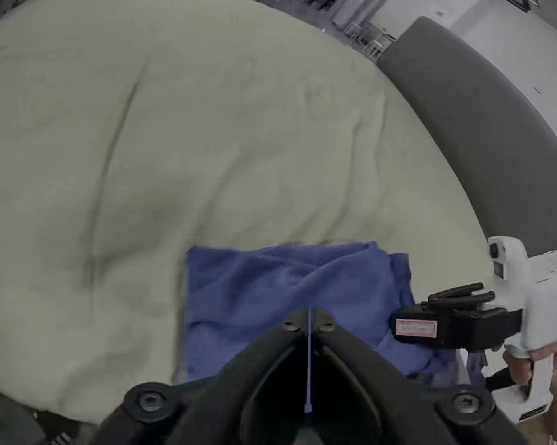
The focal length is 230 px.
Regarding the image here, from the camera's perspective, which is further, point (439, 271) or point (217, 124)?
point (439, 271)

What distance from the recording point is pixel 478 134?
2.125 ft

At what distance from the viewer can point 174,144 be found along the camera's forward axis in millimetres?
239

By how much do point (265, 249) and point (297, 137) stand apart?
0.675 ft

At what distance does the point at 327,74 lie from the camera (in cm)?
57.9

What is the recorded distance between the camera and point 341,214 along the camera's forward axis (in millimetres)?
307

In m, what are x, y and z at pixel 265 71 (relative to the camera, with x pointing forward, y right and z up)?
(0.409, -0.037, 0.318)

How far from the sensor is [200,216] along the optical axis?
217 mm

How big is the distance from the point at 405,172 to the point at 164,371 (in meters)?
0.586

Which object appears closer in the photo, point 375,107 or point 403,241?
point 403,241

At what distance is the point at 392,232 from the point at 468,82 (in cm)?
98.5

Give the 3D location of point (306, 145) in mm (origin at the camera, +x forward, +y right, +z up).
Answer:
(346, 43, 124)

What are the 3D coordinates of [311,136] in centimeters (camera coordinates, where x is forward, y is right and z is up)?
(36.4, 5.4, 14.7)

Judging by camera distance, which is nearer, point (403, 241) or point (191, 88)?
point (191, 88)

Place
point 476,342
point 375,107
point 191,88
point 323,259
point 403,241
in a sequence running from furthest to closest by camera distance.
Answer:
point 375,107, point 403,241, point 191,88, point 323,259, point 476,342

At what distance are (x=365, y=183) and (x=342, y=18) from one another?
7.153 meters

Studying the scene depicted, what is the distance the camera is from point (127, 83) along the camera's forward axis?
0.789 feet

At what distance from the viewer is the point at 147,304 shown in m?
0.161

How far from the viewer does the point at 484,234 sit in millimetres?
656

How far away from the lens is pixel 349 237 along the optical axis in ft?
0.964

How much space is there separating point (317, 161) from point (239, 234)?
184 mm

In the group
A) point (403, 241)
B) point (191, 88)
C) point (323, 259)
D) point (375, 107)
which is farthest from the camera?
point (375, 107)

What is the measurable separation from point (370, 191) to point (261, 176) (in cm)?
20.5
